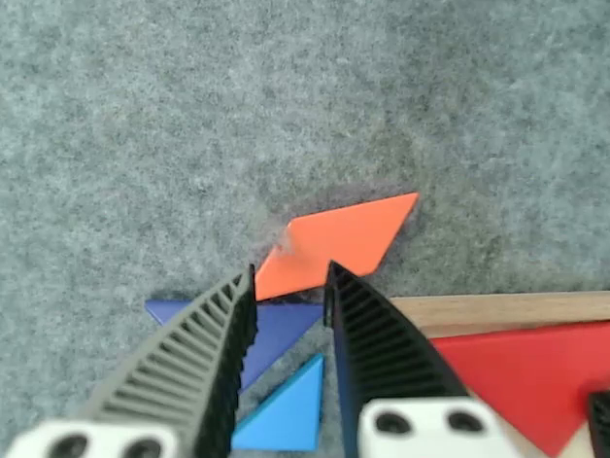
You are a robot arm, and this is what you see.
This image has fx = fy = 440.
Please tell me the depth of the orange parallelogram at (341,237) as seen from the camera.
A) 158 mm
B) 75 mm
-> A)
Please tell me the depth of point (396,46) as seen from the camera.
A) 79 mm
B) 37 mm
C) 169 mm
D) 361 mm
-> C)
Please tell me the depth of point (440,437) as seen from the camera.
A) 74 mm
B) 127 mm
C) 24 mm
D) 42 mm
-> A)
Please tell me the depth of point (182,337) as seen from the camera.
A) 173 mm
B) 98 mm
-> B)
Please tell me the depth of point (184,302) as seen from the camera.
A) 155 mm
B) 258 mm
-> A)
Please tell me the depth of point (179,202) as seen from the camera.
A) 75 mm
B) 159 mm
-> B)
